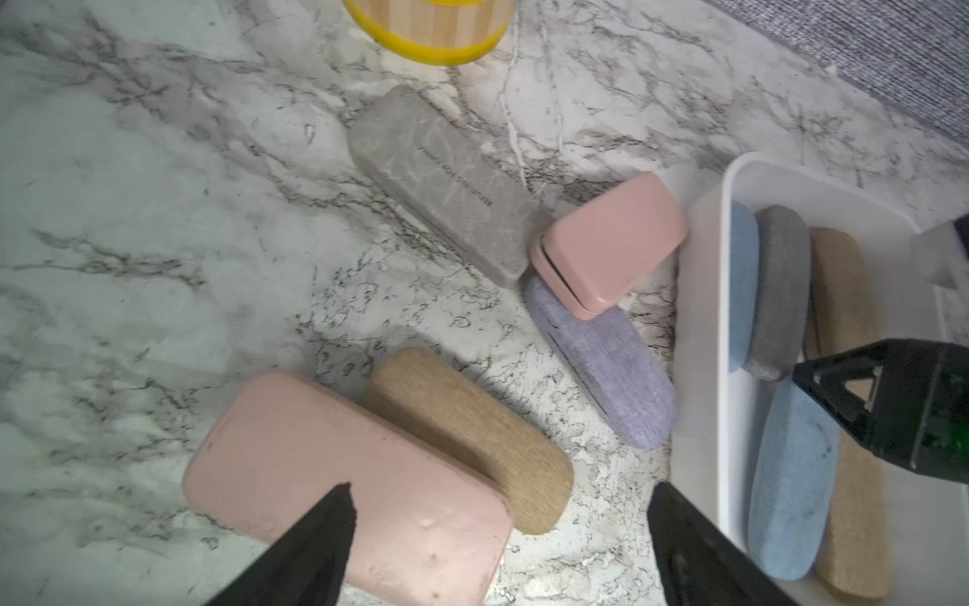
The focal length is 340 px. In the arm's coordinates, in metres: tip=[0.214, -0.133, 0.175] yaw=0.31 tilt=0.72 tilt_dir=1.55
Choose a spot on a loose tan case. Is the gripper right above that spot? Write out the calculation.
Loose tan case: pixel (472, 436)
Where the gripper would land: (438, 434)
Offset right in the picture ≈ 0.022 m
Offset up in the picture ≈ -0.002 m
Picture right, in the arm's axes = (cos(yaw), sin(yaw)) = (cos(0.31), sin(0.31)) = (0.952, 0.305)
Picture up, in the arm's axes = (-sin(yaw), cos(yaw)) = (-0.305, 0.952)
Move = offset right × picture right + offset up × picture up = 0.022 × (0.952, 0.305) + (-0.002) × (-0.305, 0.952) = (0.022, 0.005) m
Goal = tip + move = (0.214, -0.133) + (0.022, 0.005) = (0.236, -0.128) m
Distance to move = √(0.022² + 0.005²) = 0.023 m
Lined up (within 0.02 m)? 0.023 ≥ 0.02, so no
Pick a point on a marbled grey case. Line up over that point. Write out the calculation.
Marbled grey case: pixel (445, 183)
Where the gripper would land: (438, 434)
Offset right in the picture ≈ 0.000 m
Offset up in the picture ≈ 0.164 m
Picture right, in the arm's axes = (cos(yaw), sin(yaw)) = (cos(0.31), sin(0.31)) = (0.952, 0.305)
Picture up, in the arm's axes = (-sin(yaw), cos(yaw)) = (-0.305, 0.952)
Move = offset right × picture right + offset up × picture up = 0.000 × (0.952, 0.305) + 0.164 × (-0.305, 0.952) = (-0.050, 0.156) m
Goal = tip + move = (0.214, -0.133) + (-0.050, 0.156) = (0.164, 0.023) m
Distance to move = √((-0.050)² + 0.156²) = 0.164 m
Lined up before the move (within 0.02 m)? 0.164 ≥ 0.02, so no
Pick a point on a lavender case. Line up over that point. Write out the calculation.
Lavender case: pixel (603, 367)
Where the gripper would land: (438, 434)
Offset right in the picture ≈ 0.120 m
Offset up in the picture ≈ 0.039 m
Picture right, in the arm's axes = (cos(yaw), sin(yaw)) = (cos(0.31), sin(0.31)) = (0.952, 0.305)
Picture up, in the arm's axes = (-sin(yaw), cos(yaw)) = (-0.305, 0.952)
Move = offset right × picture right + offset up × picture up = 0.120 × (0.952, 0.305) + 0.039 × (-0.305, 0.952) = (0.102, 0.074) m
Goal = tip + move = (0.214, -0.133) + (0.102, 0.074) = (0.316, -0.059) m
Distance to move = √(0.102² + 0.074²) = 0.126 m
Lined up before the move (within 0.02 m)? 0.126 ≥ 0.02, so no
